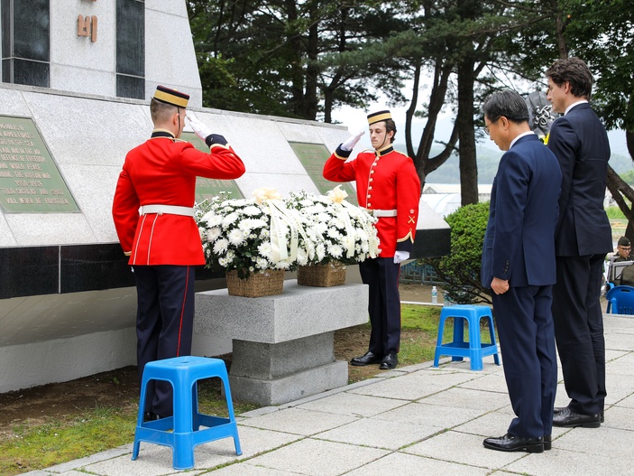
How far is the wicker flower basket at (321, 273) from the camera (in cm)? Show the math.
Edge pixels: (296, 277), (345, 273)
Real span ~ 34.1 cm
Span in the image = sqrt((345 - 296)**2 + (277 - 273)**2) = 49 px
Focal length ~ 860 px
Distance = focal length * real span / span in the image = 860 * 34.1 / 49 = 598.5 cm
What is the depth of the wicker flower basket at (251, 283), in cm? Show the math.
Edge pixels: (226, 284), (283, 283)
Real span ~ 35.9 cm
Span in the image = sqrt((283 - 226)**2 + (284 - 283)**2) = 57 px
Distance = focal length * real span / span in the image = 860 * 35.9 / 57 = 541.6 cm
